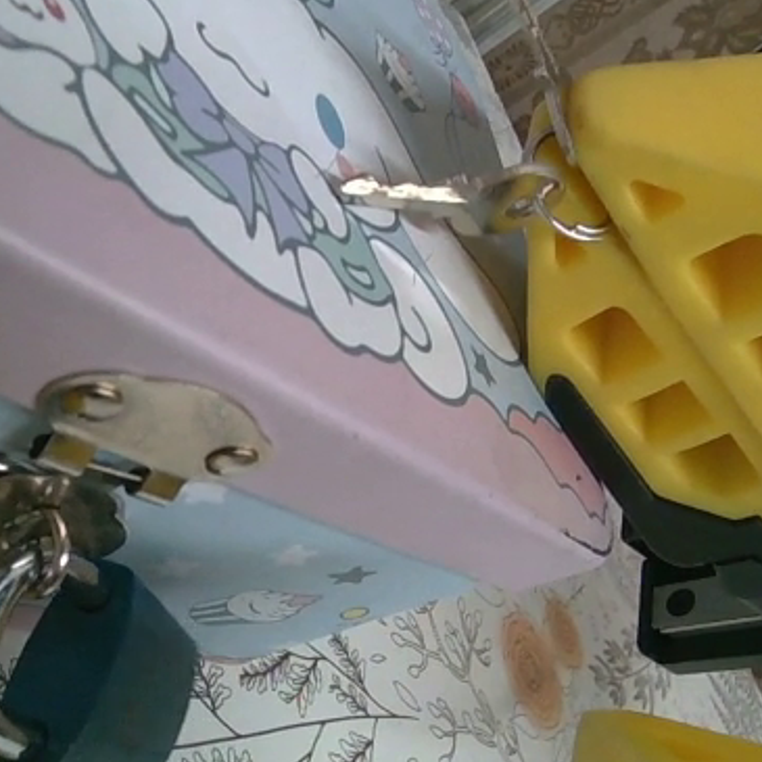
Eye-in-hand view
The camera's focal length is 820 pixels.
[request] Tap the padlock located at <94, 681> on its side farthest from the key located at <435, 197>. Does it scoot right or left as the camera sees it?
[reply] right
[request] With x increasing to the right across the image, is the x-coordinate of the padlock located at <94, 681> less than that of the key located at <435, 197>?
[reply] yes
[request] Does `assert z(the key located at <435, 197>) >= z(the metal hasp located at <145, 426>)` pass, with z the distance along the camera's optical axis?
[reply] yes
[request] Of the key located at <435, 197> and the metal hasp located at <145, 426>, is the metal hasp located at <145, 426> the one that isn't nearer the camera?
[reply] no
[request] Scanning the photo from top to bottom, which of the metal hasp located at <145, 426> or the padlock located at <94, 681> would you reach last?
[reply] the padlock
